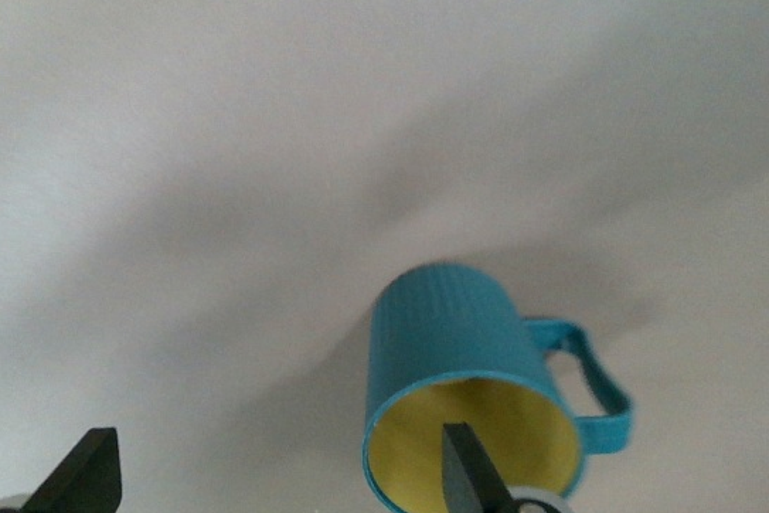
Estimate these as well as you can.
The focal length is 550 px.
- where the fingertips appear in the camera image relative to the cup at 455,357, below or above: below
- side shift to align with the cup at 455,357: 5.8 cm to the right
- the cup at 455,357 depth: 18.9 cm
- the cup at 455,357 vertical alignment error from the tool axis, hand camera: 1.3 cm up
